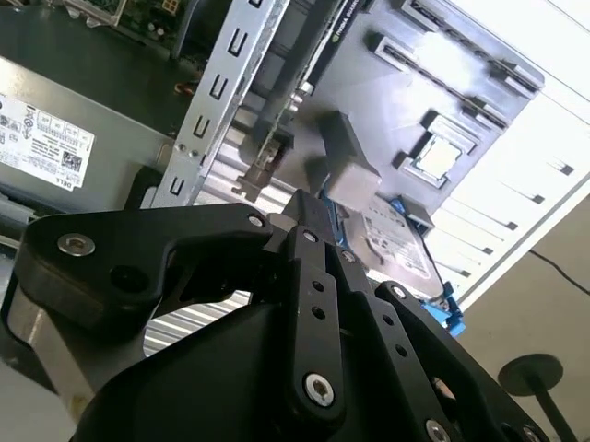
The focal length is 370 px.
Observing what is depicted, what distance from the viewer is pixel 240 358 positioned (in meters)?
0.069

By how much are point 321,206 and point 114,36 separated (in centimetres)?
25.0

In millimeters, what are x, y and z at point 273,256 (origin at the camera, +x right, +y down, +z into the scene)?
(-6, 11, 110)

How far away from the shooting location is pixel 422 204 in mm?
390

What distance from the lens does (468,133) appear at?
34.2 centimetres

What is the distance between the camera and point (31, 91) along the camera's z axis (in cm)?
18.8

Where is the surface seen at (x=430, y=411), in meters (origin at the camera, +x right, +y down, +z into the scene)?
(0.026, 0.036, 0.068)

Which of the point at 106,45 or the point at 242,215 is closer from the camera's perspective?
the point at 242,215

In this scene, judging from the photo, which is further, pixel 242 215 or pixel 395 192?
pixel 395 192

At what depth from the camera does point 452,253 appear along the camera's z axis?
438 millimetres

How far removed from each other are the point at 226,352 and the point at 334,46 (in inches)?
9.09

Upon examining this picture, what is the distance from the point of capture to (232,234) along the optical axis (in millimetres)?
100

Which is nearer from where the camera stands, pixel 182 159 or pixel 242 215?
pixel 242 215

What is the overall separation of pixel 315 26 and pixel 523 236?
332mm

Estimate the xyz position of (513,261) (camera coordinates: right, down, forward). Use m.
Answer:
(0.266, 0.050, 0.441)

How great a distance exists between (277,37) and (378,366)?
0.303m

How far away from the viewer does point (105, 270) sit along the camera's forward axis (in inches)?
2.71

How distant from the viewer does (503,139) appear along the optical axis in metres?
0.362

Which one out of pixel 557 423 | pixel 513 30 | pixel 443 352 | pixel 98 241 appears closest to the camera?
pixel 98 241

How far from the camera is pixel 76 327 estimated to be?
2.63 inches

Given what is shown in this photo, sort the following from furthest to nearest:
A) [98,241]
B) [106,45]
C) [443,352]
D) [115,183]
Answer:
[106,45] → [115,183] → [443,352] → [98,241]

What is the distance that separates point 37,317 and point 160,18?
0.972ft

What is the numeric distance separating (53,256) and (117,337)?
0.019 m
